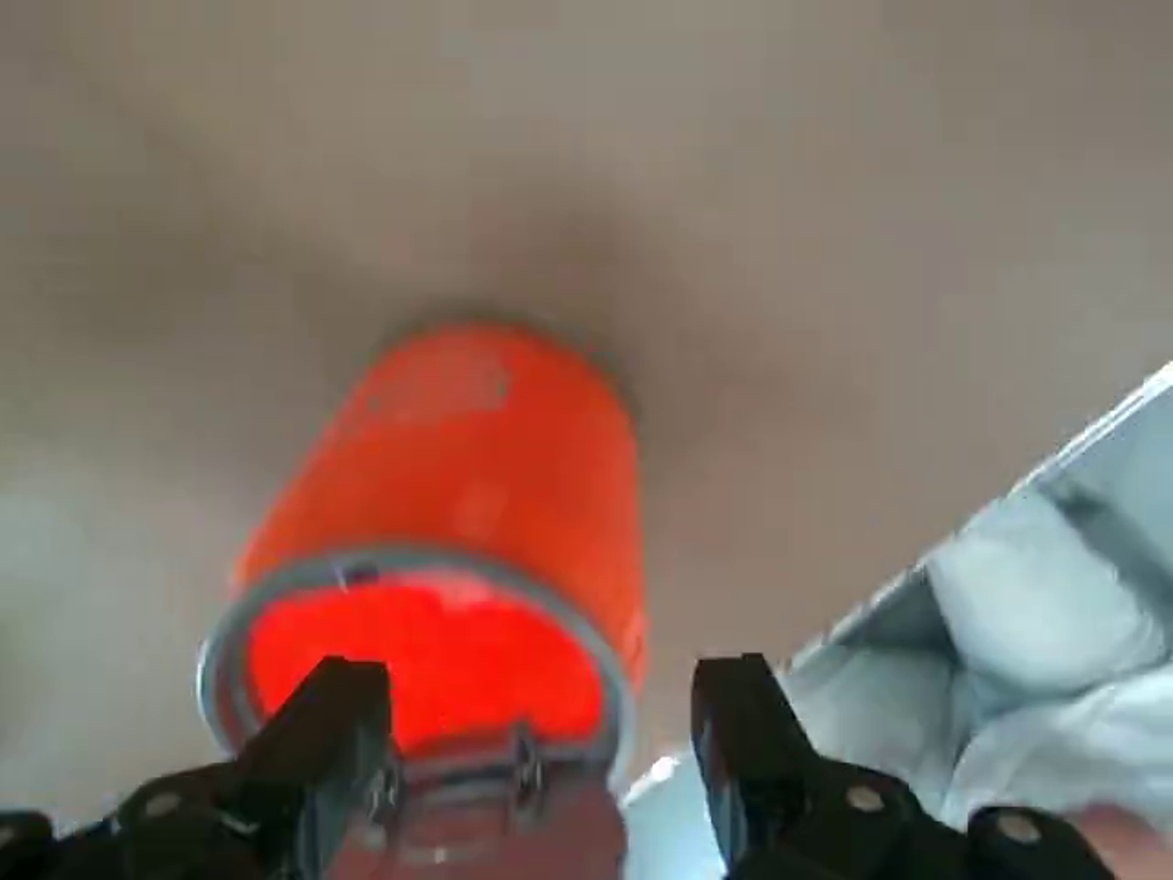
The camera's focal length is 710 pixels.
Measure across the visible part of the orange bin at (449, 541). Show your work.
True size ≈ 20.5 cm
Edge pixels: (417, 749), (443, 328)
Size in the image = sqrt((443 - 417)^2 + (749 - 328)^2) = 422 px
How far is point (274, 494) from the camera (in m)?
0.46
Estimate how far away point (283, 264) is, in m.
0.39
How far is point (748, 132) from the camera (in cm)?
35.4
